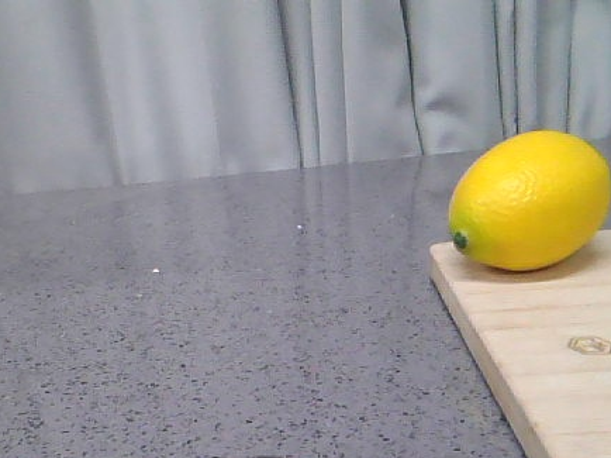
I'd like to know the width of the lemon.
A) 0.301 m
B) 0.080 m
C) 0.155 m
B
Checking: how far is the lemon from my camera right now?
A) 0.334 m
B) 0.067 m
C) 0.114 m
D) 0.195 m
A
